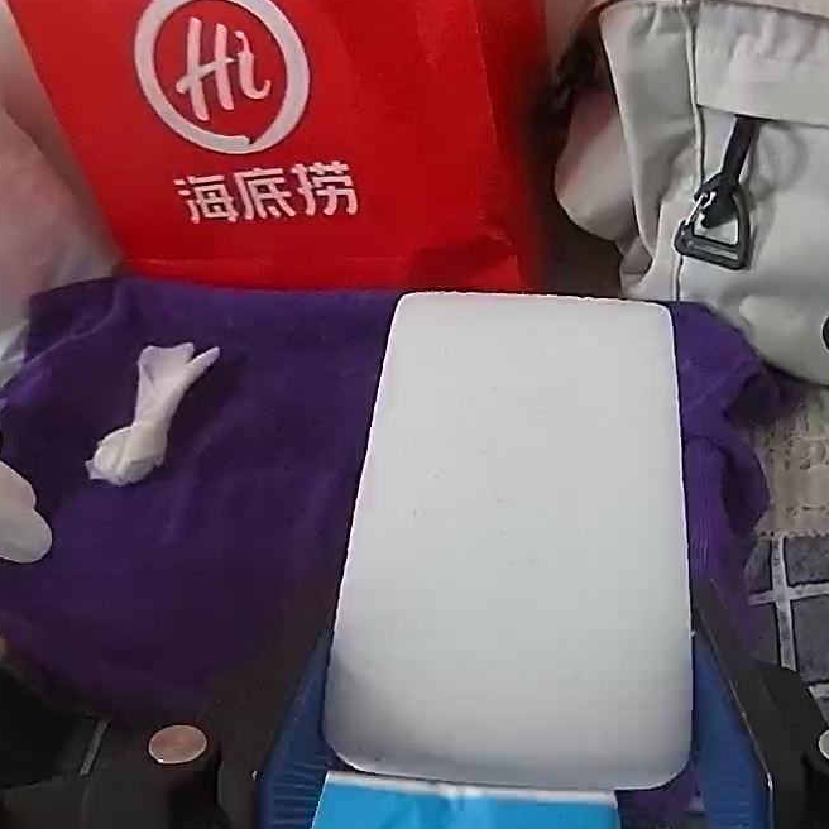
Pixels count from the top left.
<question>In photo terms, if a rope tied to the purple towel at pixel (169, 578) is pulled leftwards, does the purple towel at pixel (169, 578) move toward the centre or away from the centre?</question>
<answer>away from the centre</answer>
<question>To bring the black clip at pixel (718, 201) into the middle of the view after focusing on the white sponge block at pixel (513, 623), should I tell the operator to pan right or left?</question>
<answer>right</answer>
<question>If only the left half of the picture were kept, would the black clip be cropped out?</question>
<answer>yes</answer>
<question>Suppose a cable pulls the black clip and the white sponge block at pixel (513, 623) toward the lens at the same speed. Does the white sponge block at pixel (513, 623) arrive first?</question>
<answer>yes</answer>
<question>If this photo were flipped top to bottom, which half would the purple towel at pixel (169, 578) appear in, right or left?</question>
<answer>left</answer>
